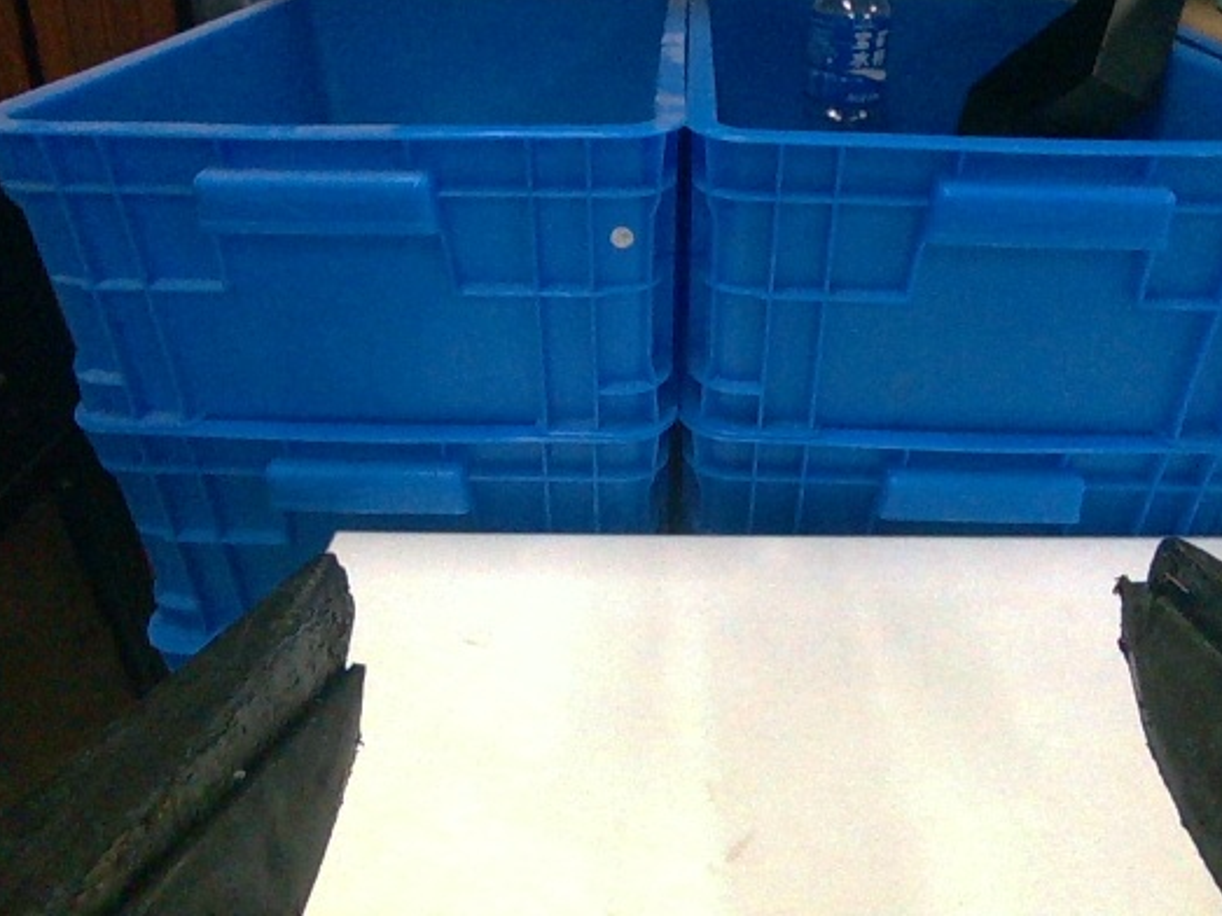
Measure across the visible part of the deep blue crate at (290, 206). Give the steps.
True size ≈ 29.6 cm
Edges: (18, 203), (675, 212)
Apparent size = √((675 − 18)² + (212 − 203)²) = 657 px
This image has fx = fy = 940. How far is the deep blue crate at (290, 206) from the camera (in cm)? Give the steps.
Depth = focal length × true size ÷ apparent size = 940 × 29.6 ÷ 657 = 42.4 cm
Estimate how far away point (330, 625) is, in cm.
9.3
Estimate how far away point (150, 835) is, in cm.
6.7
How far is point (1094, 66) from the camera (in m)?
0.585
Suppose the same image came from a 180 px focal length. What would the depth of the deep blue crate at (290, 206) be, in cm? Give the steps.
Depth = focal length × true size ÷ apparent size = 180 × 29.6 ÷ 657 = 8.1 cm
